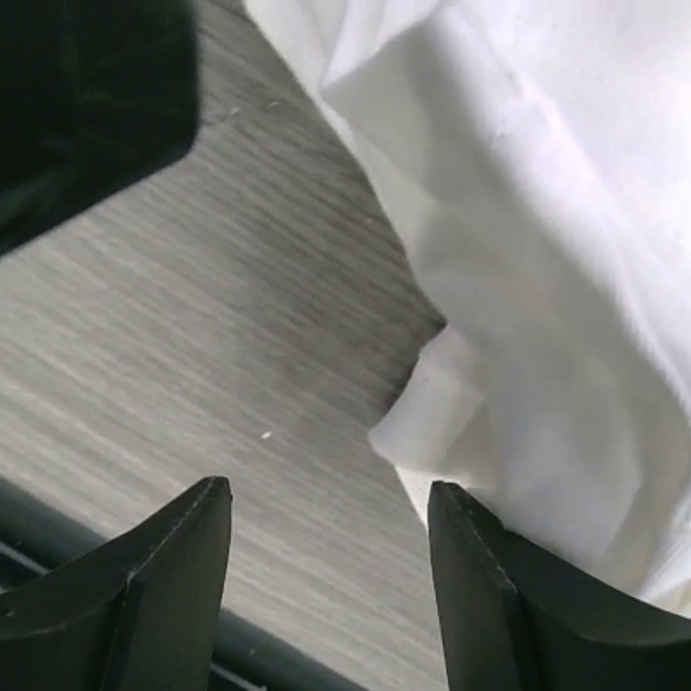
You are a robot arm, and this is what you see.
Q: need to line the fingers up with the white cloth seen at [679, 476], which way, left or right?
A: right
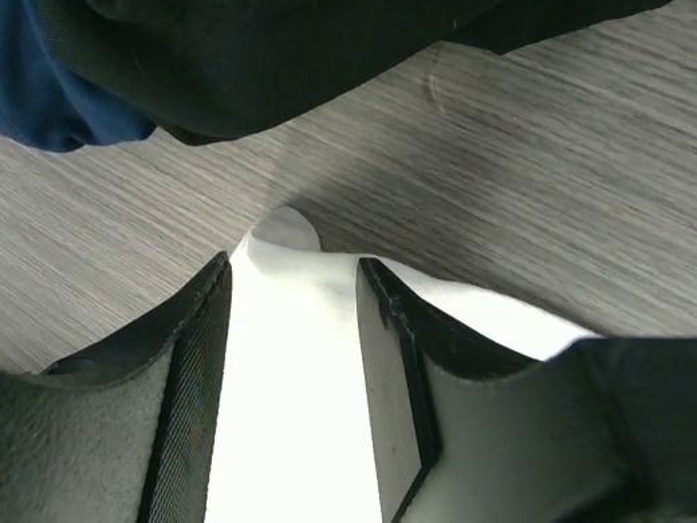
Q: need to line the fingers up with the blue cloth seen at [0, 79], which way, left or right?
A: left
